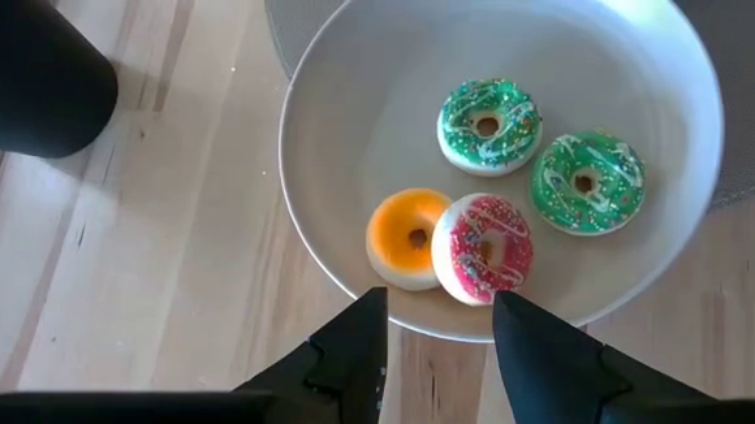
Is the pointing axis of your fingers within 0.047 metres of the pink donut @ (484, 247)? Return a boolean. True
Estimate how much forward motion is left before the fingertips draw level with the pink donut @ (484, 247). Roughly 6.5 centimetres.
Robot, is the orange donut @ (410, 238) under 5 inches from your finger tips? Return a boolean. True
